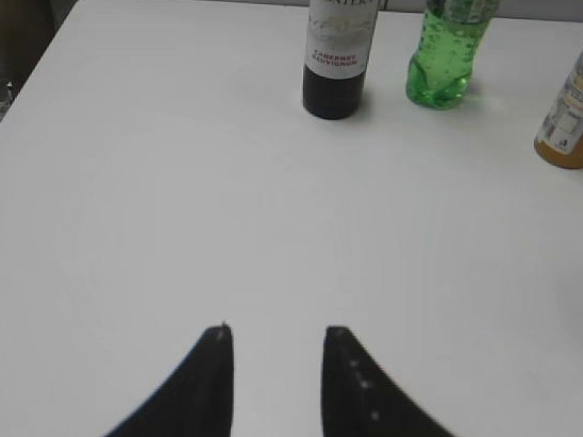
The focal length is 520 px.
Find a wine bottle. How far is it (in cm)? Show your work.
Location: (338, 46)
Edges: (305, 48), (370, 55)
Apparent size = √((370 - 305)² + (55 - 48)²) = 65 px
True size ≈ 6.0 cm
Distance = focal length × true size / apparent size = 520 × 6.0 / 65 = 48.0 cm
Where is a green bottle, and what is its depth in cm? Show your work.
Location: (450, 46)
Edges: (420, 35), (477, 50)
Apparent size = √((477 - 420)² + (50 - 35)²) = 59 px
True size ≈ 5.5 cm
Distance = focal length × true size / apparent size = 520 × 5.5 / 59 = 48.5 cm
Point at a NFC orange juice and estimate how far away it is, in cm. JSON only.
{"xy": [576, 99], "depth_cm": 43.8}
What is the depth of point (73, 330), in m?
0.38
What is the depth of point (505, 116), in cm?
53.5
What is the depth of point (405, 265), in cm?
41.6
